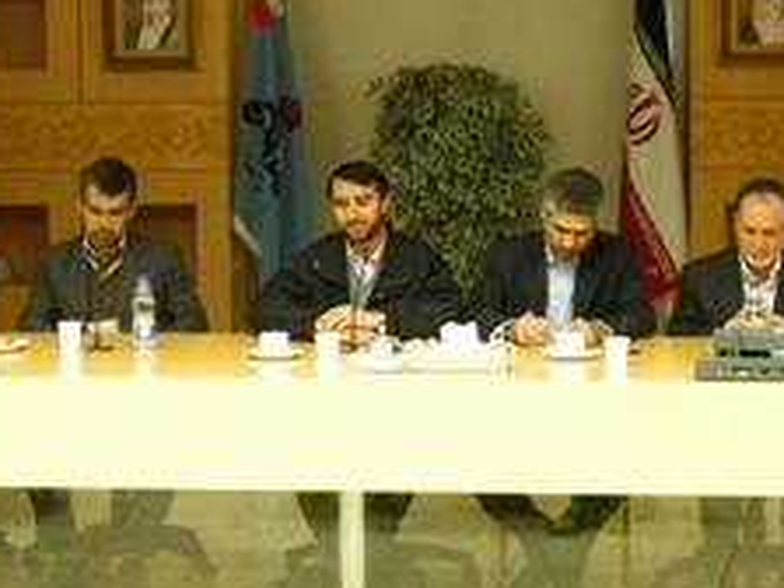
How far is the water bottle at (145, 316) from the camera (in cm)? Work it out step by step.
Edges: (144, 271), (144, 351)
True size ≈ 22.7 cm
Size in the image = 351 − 271 = 80 px
Focal length ≈ 2240 px
Depth = focal length × true size ÷ size in the image = 2240 × 22.7 ÷ 80 = 635.6 cm
